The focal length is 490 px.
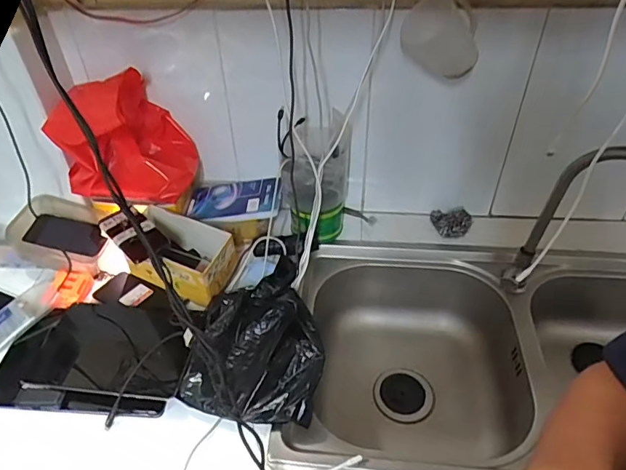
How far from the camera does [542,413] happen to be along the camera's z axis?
685mm

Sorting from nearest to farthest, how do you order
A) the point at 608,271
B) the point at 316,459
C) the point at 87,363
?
1. the point at 316,459
2. the point at 608,271
3. the point at 87,363

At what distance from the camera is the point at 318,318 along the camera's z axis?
3.082 ft

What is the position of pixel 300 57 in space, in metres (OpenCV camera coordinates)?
(-0.018, -0.252, 0.696)

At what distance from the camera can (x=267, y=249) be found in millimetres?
842

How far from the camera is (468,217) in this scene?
877 mm

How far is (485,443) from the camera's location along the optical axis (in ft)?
2.61

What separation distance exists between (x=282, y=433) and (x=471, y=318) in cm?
42.6

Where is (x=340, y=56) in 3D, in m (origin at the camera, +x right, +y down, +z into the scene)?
(0.041, -0.270, 0.741)

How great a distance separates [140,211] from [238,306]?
26.4cm

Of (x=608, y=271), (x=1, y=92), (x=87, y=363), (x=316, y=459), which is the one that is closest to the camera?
(x=316, y=459)

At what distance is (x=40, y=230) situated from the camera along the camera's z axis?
2.912ft

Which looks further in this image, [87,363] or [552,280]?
[87,363]

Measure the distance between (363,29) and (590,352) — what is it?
70.1 cm

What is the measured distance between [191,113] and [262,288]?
1.292 feet

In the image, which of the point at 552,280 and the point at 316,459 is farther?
the point at 552,280

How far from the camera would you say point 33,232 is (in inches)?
34.99

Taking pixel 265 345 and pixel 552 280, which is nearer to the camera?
pixel 265 345

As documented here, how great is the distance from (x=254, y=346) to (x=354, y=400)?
0.25m

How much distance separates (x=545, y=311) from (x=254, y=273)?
0.52m

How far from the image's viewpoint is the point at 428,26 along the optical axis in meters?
0.58

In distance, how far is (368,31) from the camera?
67.4 cm

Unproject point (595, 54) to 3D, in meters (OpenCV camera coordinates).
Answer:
(0.423, -0.271, 0.752)
